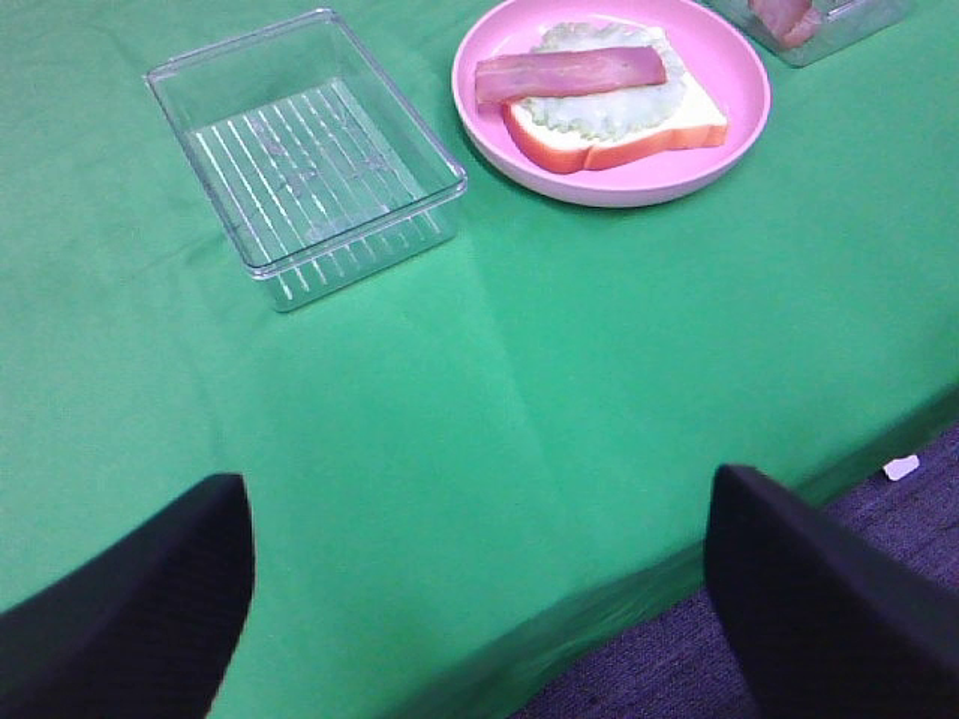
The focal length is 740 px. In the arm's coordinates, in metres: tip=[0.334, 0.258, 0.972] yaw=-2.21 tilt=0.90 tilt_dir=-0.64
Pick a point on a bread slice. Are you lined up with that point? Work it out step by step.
Bread slice: at (697, 123)
Where the gripper would land if lowered vertically: (463, 679)
Error right in the picture: about 0.150 m
Error up in the picture: about 0.327 m
Picture right, in the arm's axes = (cos(yaw), sin(yaw)) = (cos(-2.21), sin(-2.21)) = (-0.597, -0.803)
Picture up, in the arm's axes = (-sin(yaw), cos(yaw)) = (0.803, -0.597)
Move = error right * picture right + error up * picture up = 0.150 * (-0.597, -0.803) + 0.327 * (0.803, -0.597) = (0.173, -0.316) m
Goal = tip + move = (0.334, 0.258) + (0.173, -0.316) = (0.507, -0.058) m
Distance to move = sqrt(0.173^2 + (-0.316)^2) = 0.360 m
Lined up (within 0.02 m)? 0.360 >= 0.02, so no
